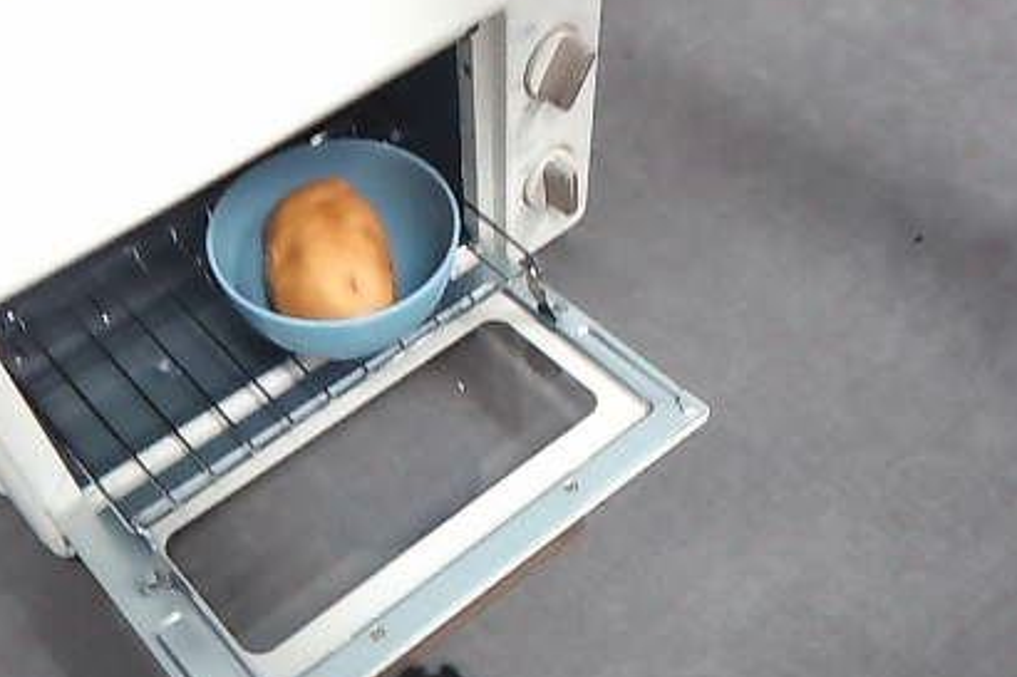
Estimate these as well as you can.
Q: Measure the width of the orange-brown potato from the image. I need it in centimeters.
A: about 6.3 centimetres
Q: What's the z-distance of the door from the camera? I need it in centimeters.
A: about 59.1 centimetres
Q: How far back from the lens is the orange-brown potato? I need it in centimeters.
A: about 55.3 centimetres
